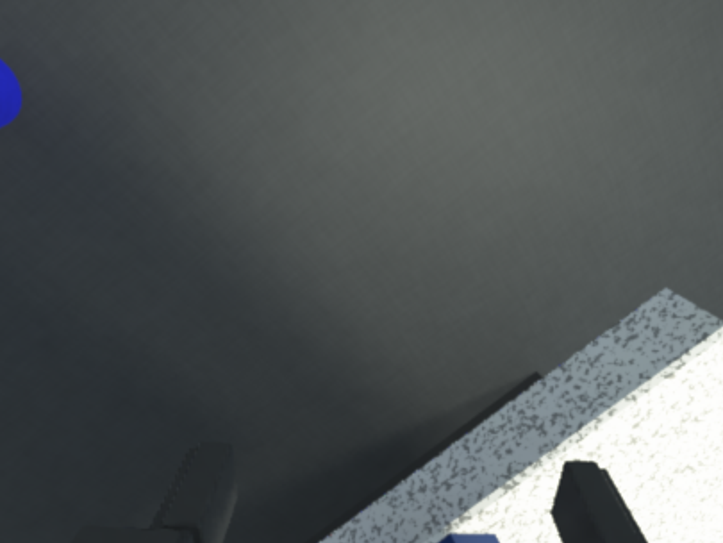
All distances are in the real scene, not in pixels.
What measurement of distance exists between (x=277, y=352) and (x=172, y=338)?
0.168 metres

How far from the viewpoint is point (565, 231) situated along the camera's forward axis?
901mm

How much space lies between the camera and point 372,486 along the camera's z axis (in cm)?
105.3

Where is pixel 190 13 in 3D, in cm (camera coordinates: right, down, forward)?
(-20.4, -30.6, 63.3)

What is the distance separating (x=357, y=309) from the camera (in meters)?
0.863

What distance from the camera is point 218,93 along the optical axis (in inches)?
26.61

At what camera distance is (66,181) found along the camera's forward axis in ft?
2.212

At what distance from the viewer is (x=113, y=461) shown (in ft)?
2.850

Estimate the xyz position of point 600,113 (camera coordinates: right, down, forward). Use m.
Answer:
(0.380, -0.250, 0.823)

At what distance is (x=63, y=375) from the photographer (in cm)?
78.2

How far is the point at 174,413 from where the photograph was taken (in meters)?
0.859

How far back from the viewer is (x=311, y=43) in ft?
2.227

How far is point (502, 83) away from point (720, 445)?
0.674m

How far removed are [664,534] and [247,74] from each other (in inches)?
25.68

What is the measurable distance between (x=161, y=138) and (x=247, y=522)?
2.460 feet

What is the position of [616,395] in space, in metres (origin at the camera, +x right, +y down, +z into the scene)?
(0.084, 0.041, 0.165)

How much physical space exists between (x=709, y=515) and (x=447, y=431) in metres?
0.864
